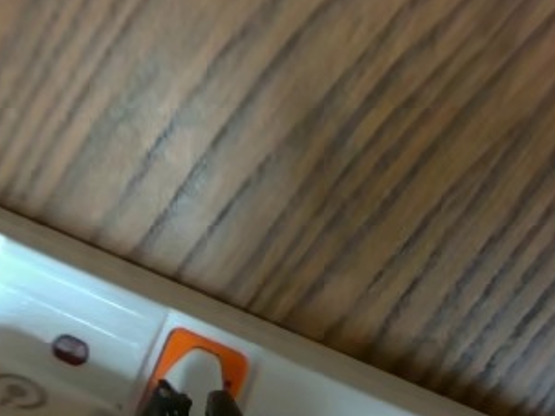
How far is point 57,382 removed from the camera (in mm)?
94

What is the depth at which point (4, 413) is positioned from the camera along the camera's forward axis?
0.079m

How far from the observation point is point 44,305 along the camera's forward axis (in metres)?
0.107

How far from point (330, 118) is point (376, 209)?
0.021m

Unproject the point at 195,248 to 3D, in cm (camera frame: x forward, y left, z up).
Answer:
(12.9, 1.8, -0.9)

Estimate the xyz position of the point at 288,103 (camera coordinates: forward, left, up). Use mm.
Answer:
(125, -2, 22)

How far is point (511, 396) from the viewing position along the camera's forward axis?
130mm

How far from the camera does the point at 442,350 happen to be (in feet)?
0.425

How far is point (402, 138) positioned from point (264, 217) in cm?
3.2

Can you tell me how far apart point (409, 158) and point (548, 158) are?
0.088 feet

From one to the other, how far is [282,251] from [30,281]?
5.2 cm

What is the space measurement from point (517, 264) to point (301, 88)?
5.7 cm

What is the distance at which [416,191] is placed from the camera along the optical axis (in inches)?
4.98

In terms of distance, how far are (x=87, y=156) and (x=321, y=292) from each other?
2.32 inches

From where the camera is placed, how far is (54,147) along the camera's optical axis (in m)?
0.127

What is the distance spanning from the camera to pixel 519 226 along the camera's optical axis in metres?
0.127

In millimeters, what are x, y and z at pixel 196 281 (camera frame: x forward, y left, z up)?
(129, 18, -16)

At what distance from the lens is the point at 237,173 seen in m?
0.127
